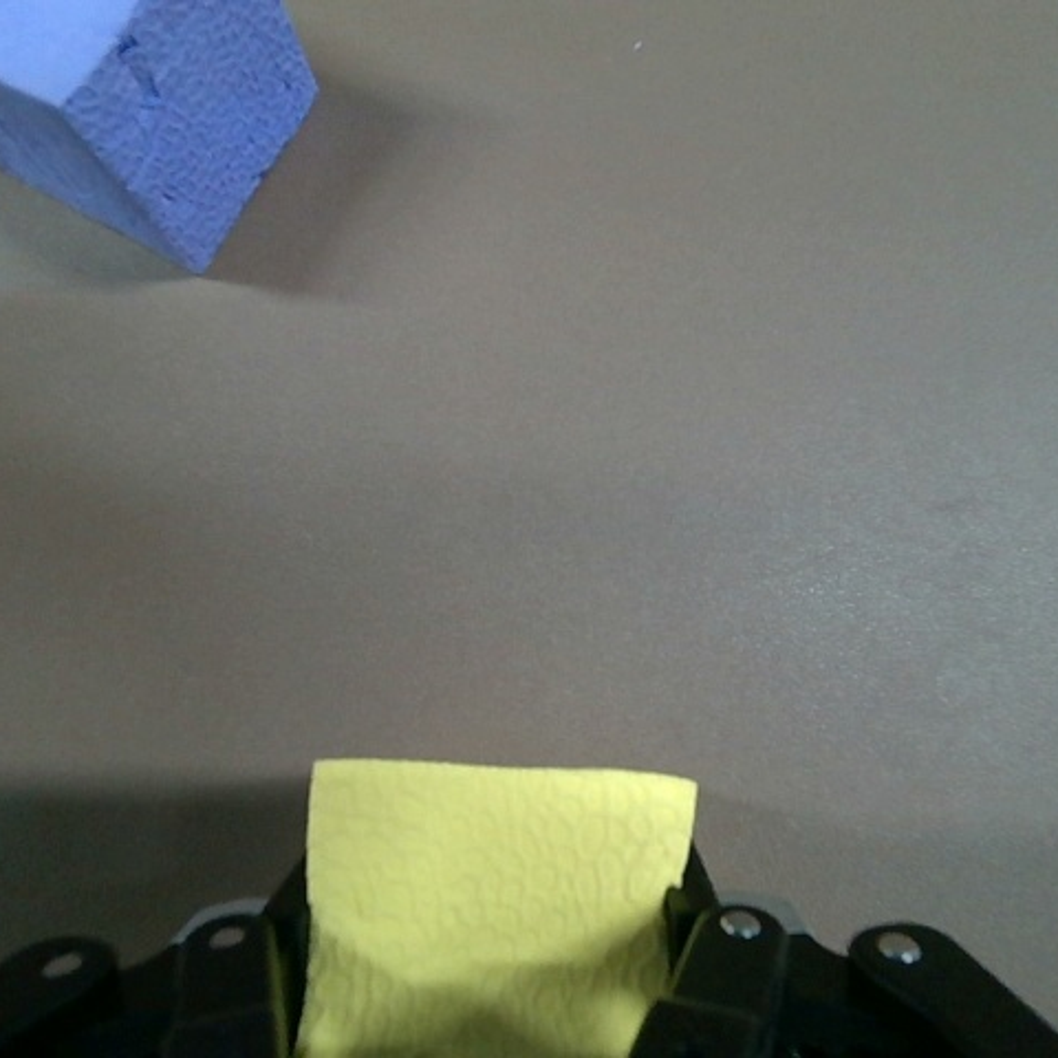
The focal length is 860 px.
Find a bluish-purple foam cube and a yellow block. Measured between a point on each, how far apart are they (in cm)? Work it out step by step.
Bluish-purple foam cube: pixel (148, 111), depth ≈ 17.0 cm
Yellow block: pixel (486, 898), depth ≈ 12.0 cm
Difference across the image ≈ 15.5 cm
Depth difference = 17.0 − 12.0 = 5.0 cm
Total distance = √(difference across the image² + depth difference²) = √(15.5² + 5.0²) = 16.3 cm
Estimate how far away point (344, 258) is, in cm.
21.2
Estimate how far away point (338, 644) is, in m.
0.19
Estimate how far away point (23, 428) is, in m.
0.20
